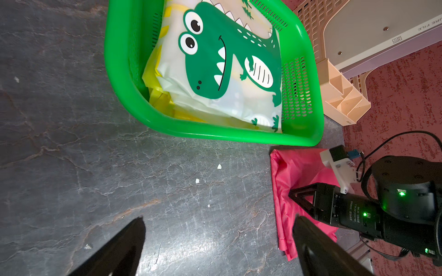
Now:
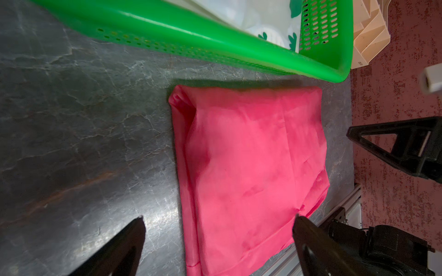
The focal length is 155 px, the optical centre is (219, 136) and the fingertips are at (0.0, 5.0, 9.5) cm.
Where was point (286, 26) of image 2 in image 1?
[271, 112]
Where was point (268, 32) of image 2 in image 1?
[258, 117]
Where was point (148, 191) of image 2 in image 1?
[176, 215]
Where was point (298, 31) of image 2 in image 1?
[279, 113]
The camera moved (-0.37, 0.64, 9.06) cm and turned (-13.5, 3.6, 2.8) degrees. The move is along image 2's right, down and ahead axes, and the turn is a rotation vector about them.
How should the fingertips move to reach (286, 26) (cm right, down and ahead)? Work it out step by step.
Same point in image 1: (271, 112)
Lens distortion: small, but non-square pixels can throw off triangulation
Depth ≈ 17.1 cm
Right of the camera ≈ 7.4 cm
Down from the camera ≈ -11.4 cm
Offset = (right, down, depth) − fingertips = (7.4, -11.4, 17.1) − (0.0, 5.0, 9.5) = (7.4, -16.4, 7.6) cm
Would the fingertips close on that exact spot? no
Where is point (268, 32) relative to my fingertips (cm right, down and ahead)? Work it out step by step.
Same point in image 1: (258, 117)
Lens distortion: small, but non-square pixels can throw off triangulation
Depth ≈ 15.6 cm
Right of the camera ≈ 4.9 cm
Down from the camera ≈ -9.8 cm
Offset = (right, down, depth) − fingertips = (4.9, -9.8, 15.6) − (0.0, 5.0, 9.5) = (4.9, -14.8, 6.1) cm
Would the fingertips close on that exact spot? no
